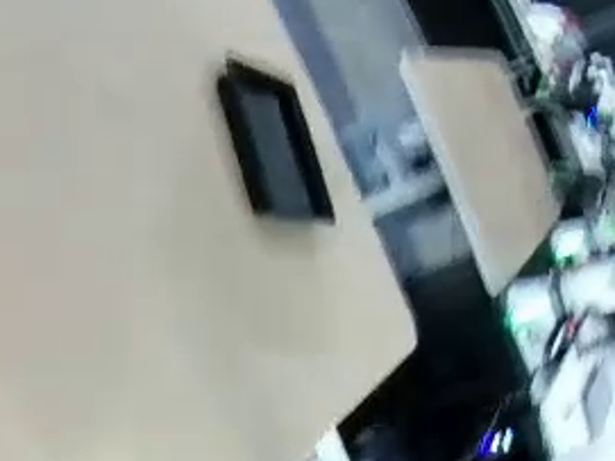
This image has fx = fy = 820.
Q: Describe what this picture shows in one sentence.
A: A blurry, tilted view shows a dark, shallow rectangular tray on a large beige table, with a smaller beige surface and white equipment with green and blue lights off to the right.
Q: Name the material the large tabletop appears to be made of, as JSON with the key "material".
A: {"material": "wood or wood-look laminate"}
Q: Depth check: is the point at column 514, row 278 in front of the tray located at column 275, row 139 from the camera's point of view?
A: No
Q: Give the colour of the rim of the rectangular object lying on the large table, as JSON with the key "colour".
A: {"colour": "black"}
Q: What's the straight distance from the point at column 225, row 51 over to the tray located at column 275, row 139 (mm)?
A: My estimate is 123 mm.
Q: Tell me how far into the scene the point at column 445, row 132 sits, measured from the camera. Give it in mm.
A: I'd estimate 2033 mm.
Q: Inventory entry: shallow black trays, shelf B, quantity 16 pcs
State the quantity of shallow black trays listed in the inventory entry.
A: 16 pcs
